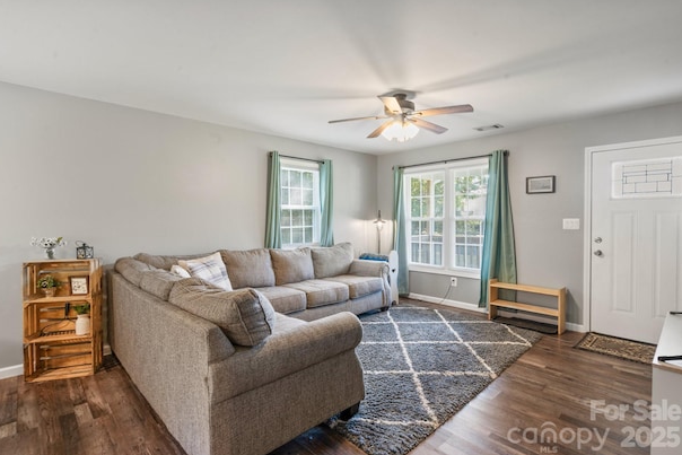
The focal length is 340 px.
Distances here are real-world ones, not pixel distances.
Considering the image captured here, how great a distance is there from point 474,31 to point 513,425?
2.40m

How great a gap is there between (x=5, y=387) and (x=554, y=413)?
13.1 ft

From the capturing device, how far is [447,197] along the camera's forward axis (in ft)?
16.4

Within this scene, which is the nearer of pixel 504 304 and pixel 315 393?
pixel 315 393

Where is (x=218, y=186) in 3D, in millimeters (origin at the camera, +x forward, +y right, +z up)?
(4013, -1452, 482)

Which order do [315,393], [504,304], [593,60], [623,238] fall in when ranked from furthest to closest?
1. [504,304]
2. [623,238]
3. [593,60]
4. [315,393]

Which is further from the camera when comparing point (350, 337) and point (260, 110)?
point (260, 110)

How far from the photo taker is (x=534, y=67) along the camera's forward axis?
2.45m

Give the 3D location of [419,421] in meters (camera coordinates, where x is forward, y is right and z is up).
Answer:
(2.11, 0.49, -1.22)

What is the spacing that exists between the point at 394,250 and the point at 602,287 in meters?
2.70

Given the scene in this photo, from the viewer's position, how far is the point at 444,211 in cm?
504

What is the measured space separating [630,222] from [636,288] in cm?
68

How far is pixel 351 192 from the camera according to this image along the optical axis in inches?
218

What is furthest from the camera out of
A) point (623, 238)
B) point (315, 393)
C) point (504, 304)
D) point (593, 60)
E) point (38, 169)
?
point (504, 304)

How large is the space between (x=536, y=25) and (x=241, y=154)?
330 cm

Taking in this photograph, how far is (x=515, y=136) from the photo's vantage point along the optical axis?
424cm

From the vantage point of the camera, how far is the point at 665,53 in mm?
2227

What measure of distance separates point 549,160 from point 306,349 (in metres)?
3.73

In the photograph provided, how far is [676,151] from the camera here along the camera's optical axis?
3177 millimetres

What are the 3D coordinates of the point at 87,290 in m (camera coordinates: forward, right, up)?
(2.91, -2.16, -0.54)

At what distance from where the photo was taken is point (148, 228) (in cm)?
348

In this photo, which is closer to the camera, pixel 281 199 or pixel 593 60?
pixel 593 60

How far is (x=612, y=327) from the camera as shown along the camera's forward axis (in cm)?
359
